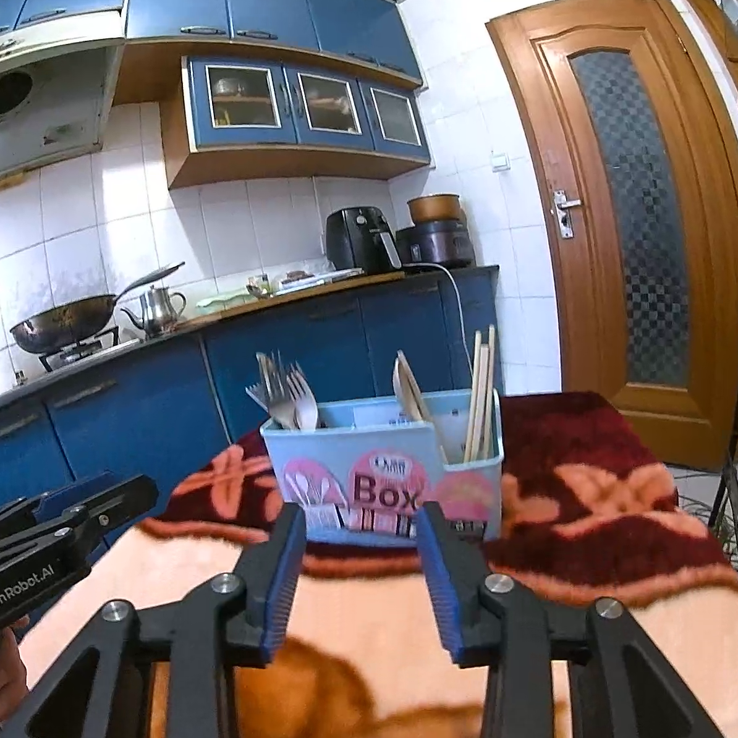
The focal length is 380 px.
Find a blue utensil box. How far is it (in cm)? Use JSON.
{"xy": [362, 473], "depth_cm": 28.7}
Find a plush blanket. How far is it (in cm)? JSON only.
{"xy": [362, 699], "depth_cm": 17.1}
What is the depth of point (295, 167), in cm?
124.2
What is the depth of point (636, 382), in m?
1.14
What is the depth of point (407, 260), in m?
1.47
